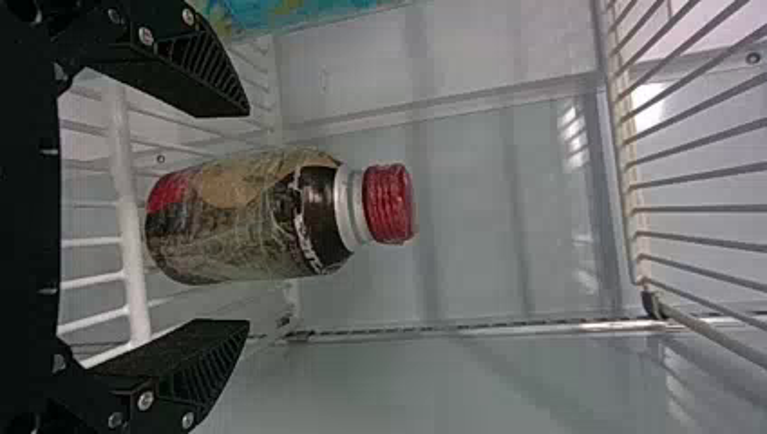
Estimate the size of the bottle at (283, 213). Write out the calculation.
Real size ≈ 12.9 cm
Opposite edges: (146, 224), (411, 204)
Apparent size = √((411 - 146)² + (224 - 204)²) = 266 px
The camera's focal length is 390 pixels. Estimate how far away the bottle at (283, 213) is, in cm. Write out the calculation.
Depth = focal length · real size / apparent size = 390 · 12.9 / 266 = 18.9 cm
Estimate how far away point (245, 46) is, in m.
0.331
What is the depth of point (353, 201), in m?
0.179
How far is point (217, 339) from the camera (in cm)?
14.3
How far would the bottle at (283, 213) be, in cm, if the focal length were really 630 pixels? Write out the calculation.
Depth = focal length · real size / apparent size = 630 · 12.9 / 266 = 30.6 cm
